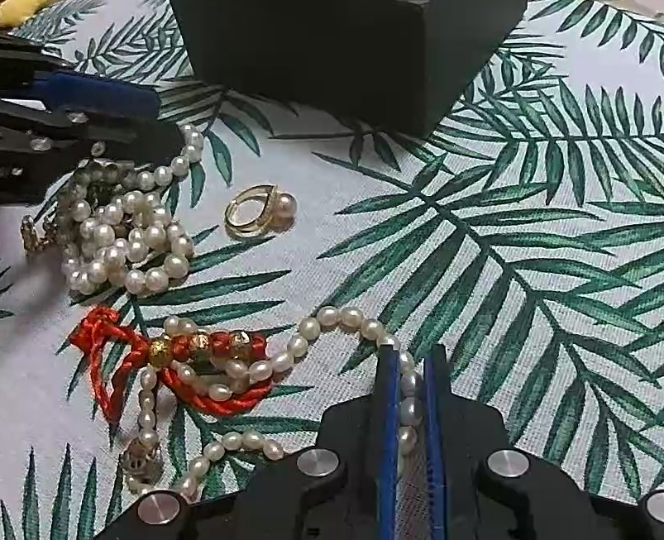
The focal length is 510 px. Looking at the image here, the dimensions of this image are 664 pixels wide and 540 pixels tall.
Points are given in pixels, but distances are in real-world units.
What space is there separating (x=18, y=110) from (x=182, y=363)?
0.095m

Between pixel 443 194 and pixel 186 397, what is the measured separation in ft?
0.341

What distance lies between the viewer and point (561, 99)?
0.190 meters

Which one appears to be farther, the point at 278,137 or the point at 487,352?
the point at 278,137

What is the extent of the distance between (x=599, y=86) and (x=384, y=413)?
18.2 cm

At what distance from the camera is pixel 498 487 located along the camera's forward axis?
0.074 metres

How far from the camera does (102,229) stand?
0.162m

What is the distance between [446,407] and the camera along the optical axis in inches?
3.81

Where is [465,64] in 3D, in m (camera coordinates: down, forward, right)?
(-0.082, 0.187, 0.052)

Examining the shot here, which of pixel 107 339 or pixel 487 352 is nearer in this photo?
pixel 487 352

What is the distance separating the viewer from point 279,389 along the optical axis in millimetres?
134

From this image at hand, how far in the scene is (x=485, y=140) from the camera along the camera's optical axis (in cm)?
18.1

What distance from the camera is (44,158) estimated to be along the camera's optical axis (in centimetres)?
12.6

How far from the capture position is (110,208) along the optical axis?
16.7cm

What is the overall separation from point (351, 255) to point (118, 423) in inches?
3.45

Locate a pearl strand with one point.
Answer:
(331, 317)

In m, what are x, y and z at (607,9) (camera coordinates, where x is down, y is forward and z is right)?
(-0.152, 0.236, 0.156)

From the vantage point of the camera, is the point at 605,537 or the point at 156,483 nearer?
the point at 605,537
